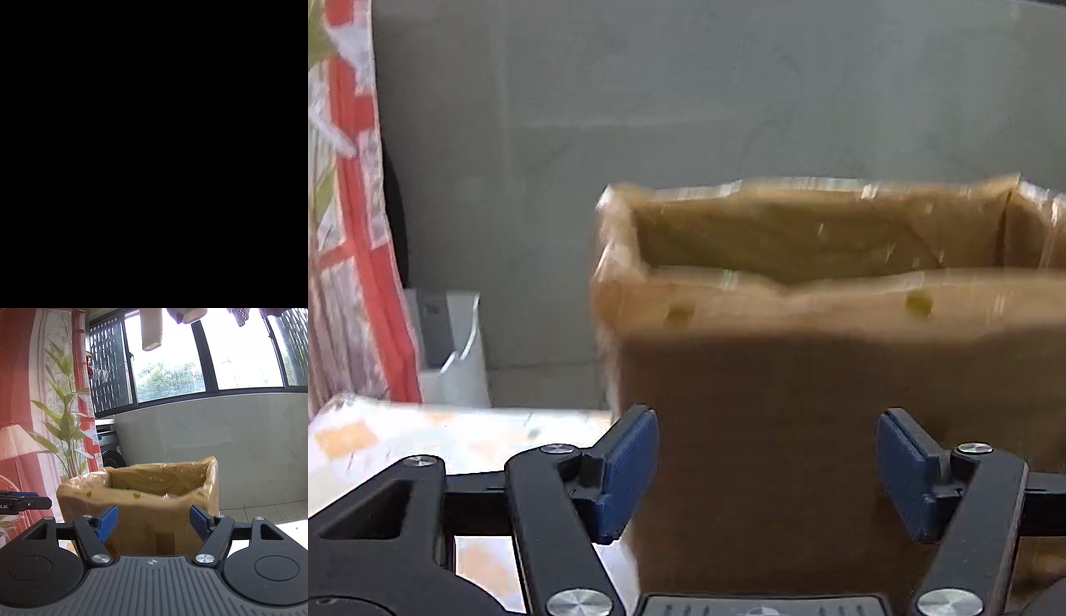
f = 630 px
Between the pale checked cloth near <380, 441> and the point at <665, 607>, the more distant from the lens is the pale checked cloth near <380, 441>.
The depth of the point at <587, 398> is five feet.
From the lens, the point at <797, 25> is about four feet away.
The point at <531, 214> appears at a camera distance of five feet.
